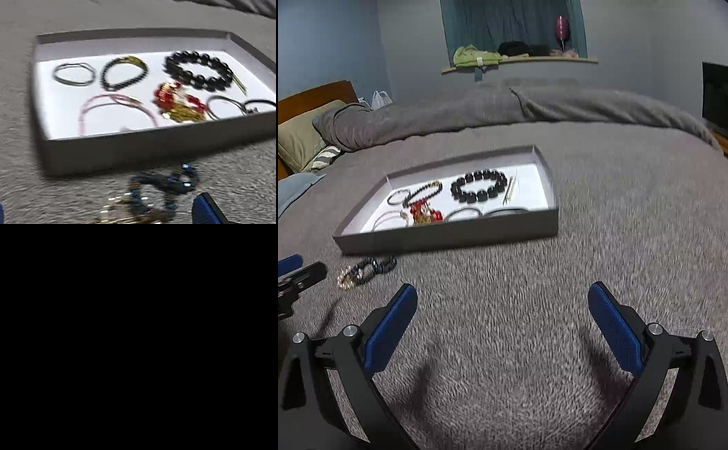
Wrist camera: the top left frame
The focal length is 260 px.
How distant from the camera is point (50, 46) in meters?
0.30

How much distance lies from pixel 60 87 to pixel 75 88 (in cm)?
1.6

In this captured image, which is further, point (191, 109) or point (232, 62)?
point (232, 62)

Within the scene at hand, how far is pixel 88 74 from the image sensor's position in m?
0.29

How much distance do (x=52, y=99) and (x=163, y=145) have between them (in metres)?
0.12

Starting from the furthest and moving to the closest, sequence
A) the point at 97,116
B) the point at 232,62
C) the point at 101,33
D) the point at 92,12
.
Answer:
the point at 92,12 > the point at 232,62 > the point at 101,33 > the point at 97,116

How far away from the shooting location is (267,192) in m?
0.19

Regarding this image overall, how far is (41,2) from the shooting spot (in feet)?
1.69

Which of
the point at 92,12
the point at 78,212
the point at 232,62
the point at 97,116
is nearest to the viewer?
the point at 78,212

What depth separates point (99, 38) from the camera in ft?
1.05

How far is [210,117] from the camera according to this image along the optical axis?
256 millimetres

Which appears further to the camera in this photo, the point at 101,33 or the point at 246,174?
the point at 101,33

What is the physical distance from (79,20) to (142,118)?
281 mm

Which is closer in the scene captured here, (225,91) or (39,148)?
(39,148)

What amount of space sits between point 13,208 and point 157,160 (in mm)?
109

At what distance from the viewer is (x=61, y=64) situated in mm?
300

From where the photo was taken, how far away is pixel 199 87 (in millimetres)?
299

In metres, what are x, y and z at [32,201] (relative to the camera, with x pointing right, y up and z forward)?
(-0.067, -0.057, 0.152)

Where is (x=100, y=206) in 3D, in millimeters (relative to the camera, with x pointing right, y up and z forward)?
(-23, -61, 160)

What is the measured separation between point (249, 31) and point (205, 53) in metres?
0.30

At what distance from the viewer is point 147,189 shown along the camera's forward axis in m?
0.18

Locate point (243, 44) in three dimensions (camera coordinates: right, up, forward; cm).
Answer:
(16.2, 10.3, 36.9)

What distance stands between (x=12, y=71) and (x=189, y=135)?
0.682 feet
